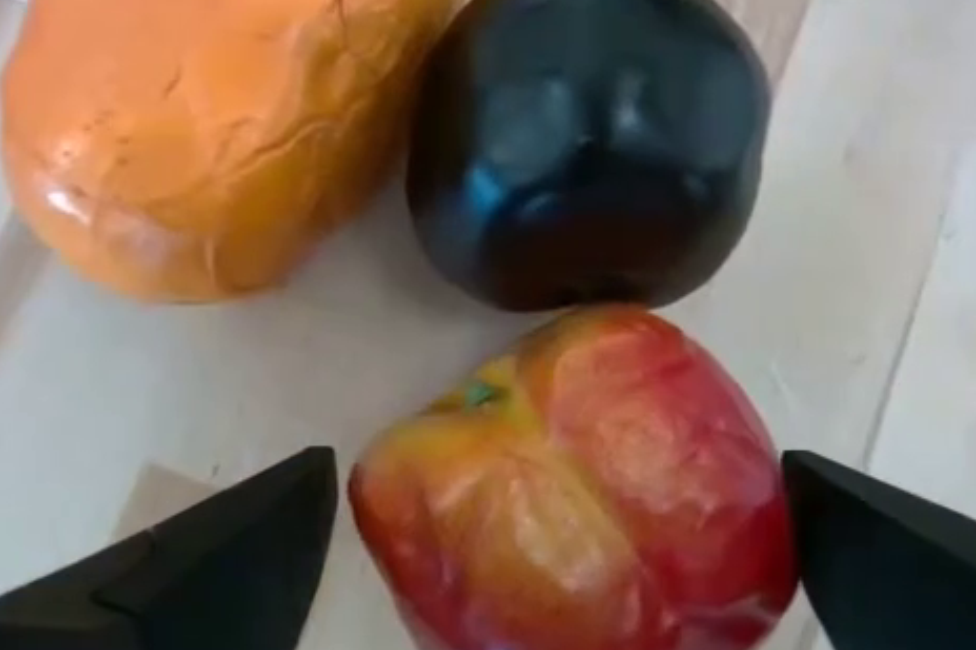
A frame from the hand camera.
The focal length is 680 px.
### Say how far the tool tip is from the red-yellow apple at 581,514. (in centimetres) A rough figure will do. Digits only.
2

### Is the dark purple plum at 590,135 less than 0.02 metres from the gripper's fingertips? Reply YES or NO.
NO

